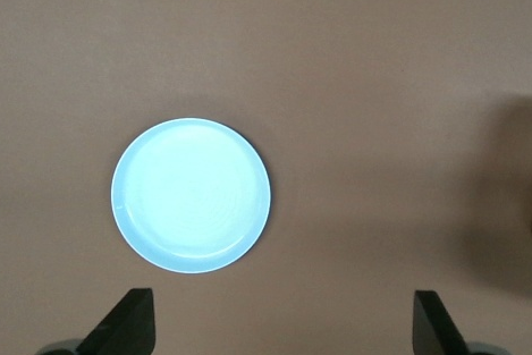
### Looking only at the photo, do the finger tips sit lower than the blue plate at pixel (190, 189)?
Yes.

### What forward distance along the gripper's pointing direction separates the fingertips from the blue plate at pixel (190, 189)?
Roughly 367mm.

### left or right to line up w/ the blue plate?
For the blue plate, it's left.

